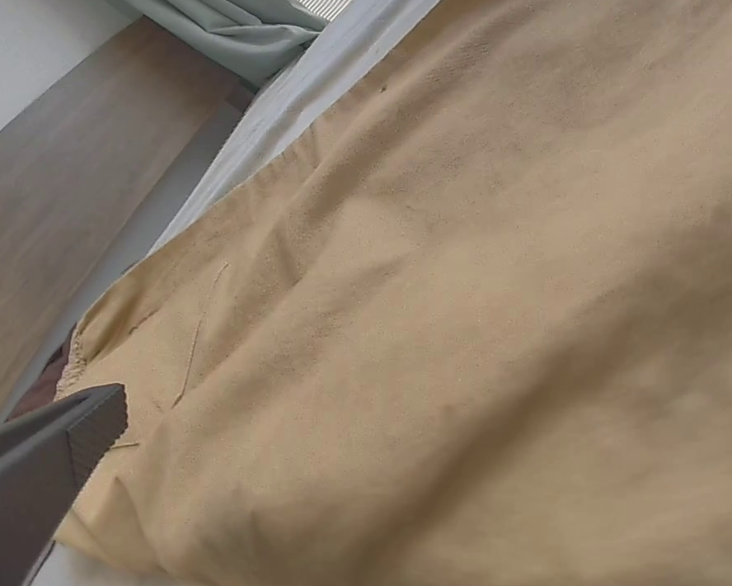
> which is deeper the point at (129,143) or the point at (175,291)
point at (129,143)
> which is deeper the point at (382,295) or the point at (467,46)
point at (467,46)
> which is deeper the point at (44,35) or the point at (195,459)
point at (44,35)
> Camera-to-point at (444,269) range? Answer in m. Number only.
0.103
> Let me check the distance from the point at (44,35) to the point at (444,269). Answer in m. Number only.
1.357
